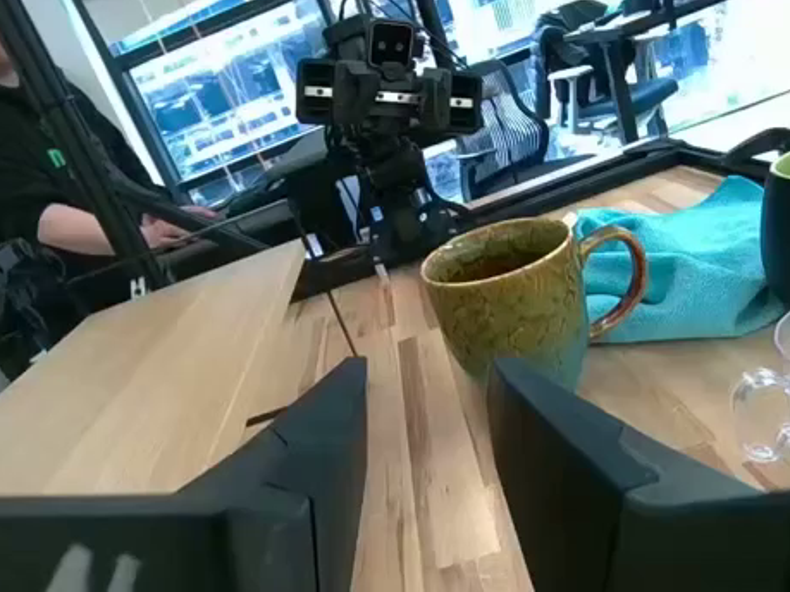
Prompt: After swapping the positions of the brown mug and the handle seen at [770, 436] in an editor, which side of the brown mug is the handle on, right or left?
Response: left

Prompt: Which side of the handle is the brown mug not on, left or right?
Response: right

Prompt: Which side of the frame should the arm head for if it wants to touch the turquoise cloth seen at [708, 300]: left or right?
Response: right

Prompt: If this photo were placed immediately to the left of another photo, would the turquoise cloth seen at [708, 300] be closer to the join than to this photo's outer edge?
Response: yes

